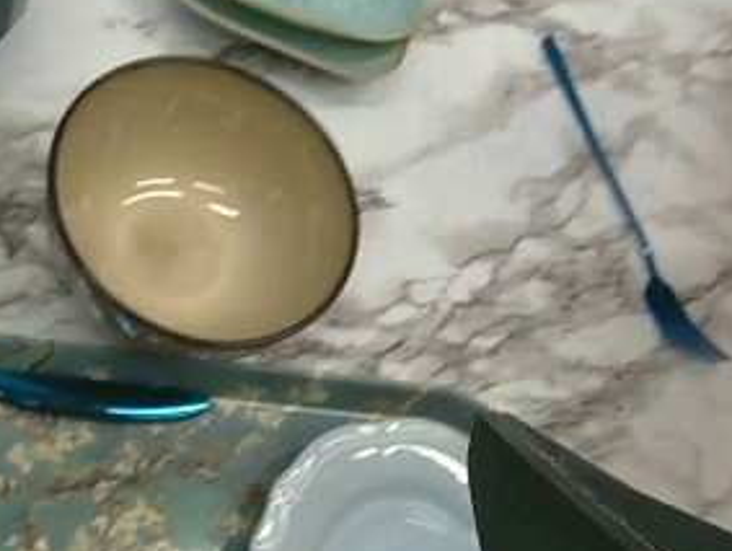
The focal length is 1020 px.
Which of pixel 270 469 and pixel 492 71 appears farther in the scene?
pixel 492 71

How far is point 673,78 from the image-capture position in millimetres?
659

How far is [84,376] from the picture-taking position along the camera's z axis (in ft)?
1.33

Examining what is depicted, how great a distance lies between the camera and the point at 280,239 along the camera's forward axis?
0.44m

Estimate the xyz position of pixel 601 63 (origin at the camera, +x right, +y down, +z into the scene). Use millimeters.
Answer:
(139, -127, 636)

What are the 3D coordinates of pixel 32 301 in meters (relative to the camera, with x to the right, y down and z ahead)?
(-0.142, 0.011, 0.416)

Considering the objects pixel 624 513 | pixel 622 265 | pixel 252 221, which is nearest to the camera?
pixel 624 513

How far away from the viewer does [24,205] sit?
0.43m

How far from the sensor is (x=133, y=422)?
40.9 cm

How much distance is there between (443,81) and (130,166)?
0.21m

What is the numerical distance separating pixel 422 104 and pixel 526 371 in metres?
0.15

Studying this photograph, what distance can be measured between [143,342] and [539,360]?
223mm

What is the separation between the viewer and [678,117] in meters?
0.65

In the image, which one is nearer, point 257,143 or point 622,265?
point 257,143

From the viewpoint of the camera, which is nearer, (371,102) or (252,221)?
(252,221)

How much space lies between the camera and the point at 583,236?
0.57m

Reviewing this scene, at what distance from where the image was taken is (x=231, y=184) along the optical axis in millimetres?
449

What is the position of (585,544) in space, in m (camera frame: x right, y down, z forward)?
(0.022, 0.027, 0.105)

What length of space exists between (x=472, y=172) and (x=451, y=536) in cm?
20.3

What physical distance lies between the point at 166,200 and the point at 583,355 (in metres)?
0.23

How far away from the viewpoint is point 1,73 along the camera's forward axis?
45.5cm

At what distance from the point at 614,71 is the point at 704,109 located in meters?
0.07

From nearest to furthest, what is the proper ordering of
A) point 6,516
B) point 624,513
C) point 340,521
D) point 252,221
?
point 624,513 → point 6,516 → point 340,521 → point 252,221
